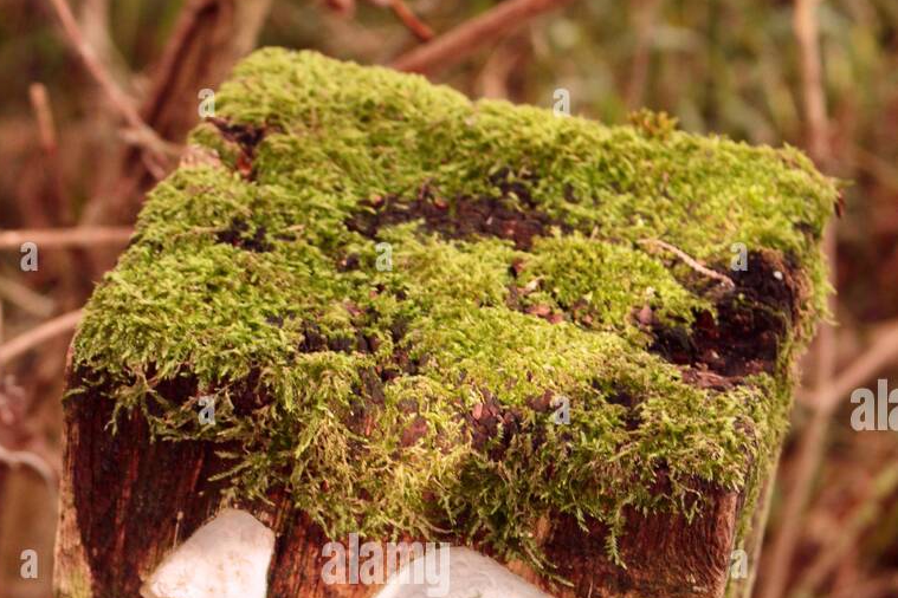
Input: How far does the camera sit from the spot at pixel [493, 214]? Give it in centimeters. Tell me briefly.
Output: 47.7 centimetres.
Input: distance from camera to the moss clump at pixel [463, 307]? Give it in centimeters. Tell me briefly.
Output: Around 44.1 centimetres.
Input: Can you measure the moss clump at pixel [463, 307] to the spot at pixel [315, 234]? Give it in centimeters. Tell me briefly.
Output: About 3.7 centimetres.
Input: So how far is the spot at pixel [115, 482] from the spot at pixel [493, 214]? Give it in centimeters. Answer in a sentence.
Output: That's roughly 10.2 centimetres.
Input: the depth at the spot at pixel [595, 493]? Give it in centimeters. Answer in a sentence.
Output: I'd say 41.8 centimetres.
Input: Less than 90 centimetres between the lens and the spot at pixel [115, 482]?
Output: yes
